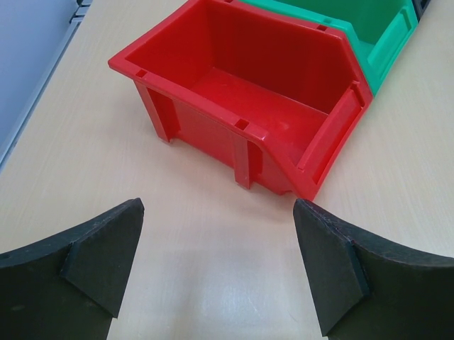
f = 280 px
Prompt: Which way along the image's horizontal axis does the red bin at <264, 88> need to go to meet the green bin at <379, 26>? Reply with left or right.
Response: right

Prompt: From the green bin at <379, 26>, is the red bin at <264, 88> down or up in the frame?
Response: down

